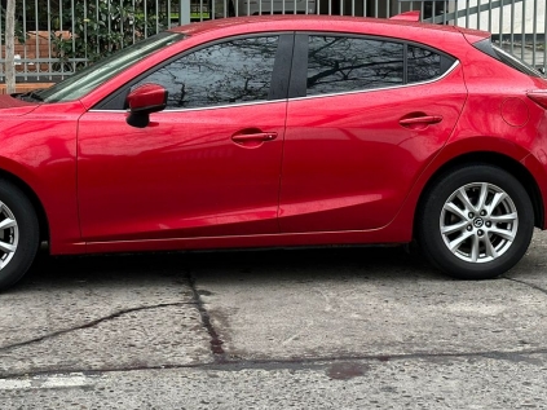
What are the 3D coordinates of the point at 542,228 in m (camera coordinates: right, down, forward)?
(1.58, 0.13, 7.07)

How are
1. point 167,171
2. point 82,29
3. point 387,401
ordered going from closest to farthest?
point 387,401 < point 167,171 < point 82,29

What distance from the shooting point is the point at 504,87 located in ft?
22.7

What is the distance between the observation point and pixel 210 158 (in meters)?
6.44

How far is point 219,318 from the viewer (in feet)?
20.0

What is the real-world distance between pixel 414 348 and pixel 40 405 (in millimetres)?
1823

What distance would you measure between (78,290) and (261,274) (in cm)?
114

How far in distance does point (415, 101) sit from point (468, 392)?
223 cm

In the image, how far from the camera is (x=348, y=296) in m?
6.60

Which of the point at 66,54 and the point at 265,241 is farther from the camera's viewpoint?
the point at 66,54

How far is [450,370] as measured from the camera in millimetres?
5297

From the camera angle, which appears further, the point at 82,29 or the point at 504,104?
the point at 82,29

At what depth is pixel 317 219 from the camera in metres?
6.66

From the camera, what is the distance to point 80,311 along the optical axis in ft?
20.4

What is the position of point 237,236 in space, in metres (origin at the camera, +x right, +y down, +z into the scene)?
(-0.20, 0.17, 6.58)

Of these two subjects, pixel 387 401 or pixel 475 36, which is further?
pixel 475 36

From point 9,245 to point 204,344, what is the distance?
1.40 meters

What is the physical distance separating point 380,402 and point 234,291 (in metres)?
1.96

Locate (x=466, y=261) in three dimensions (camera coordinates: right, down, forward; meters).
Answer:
(1.11, 0.33, 6.92)

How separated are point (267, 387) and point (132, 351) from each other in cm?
81

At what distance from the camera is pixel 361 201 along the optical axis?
6691 millimetres

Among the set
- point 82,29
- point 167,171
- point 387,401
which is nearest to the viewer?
point 387,401
